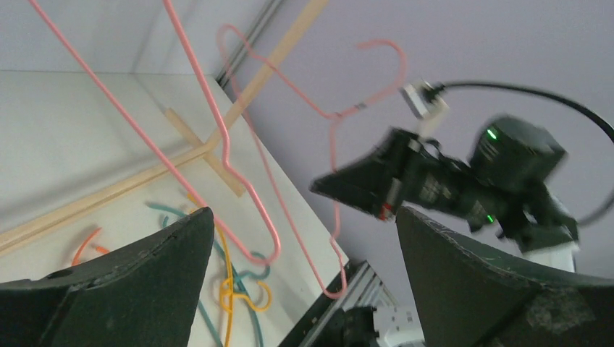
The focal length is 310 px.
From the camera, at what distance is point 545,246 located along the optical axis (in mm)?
322

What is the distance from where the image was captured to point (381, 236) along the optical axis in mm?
887

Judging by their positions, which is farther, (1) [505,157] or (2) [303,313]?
(2) [303,313]

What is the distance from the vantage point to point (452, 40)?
686 millimetres

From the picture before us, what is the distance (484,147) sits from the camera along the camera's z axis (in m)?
0.304

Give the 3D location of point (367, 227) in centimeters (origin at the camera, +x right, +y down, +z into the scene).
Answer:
(17.0, 15.2, 89.9)

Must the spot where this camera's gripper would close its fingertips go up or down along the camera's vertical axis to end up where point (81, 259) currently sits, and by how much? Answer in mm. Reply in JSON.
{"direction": "down", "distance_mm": 111}

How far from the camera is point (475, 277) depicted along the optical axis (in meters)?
0.079

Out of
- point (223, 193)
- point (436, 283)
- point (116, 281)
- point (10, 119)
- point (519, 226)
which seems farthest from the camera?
point (223, 193)

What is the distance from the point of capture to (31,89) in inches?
22.34

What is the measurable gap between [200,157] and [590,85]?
32.33 inches

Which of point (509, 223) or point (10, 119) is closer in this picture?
point (509, 223)

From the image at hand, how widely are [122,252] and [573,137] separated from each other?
2.643 feet

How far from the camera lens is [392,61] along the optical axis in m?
0.756

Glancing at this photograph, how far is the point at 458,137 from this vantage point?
2.386 ft

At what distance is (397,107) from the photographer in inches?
30.60

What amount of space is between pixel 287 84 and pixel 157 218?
527mm

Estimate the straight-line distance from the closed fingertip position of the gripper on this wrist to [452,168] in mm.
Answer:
250

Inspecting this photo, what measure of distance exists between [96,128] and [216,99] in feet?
1.253

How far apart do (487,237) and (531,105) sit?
0.305 m

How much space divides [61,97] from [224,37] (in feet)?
1.427

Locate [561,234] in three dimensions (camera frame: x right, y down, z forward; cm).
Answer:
(26.1, 6.2, 31.7)

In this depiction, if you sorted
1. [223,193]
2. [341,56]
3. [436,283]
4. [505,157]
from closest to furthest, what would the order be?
[436,283] < [505,157] < [223,193] < [341,56]

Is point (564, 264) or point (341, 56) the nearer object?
point (564, 264)

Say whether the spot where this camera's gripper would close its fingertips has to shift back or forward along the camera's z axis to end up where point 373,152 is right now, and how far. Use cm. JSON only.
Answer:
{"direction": "forward", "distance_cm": 21.1}

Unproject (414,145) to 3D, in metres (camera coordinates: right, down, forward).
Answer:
(0.112, -0.031, 0.328)

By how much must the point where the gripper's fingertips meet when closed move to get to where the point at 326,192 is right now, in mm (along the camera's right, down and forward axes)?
(23, 3, 219)
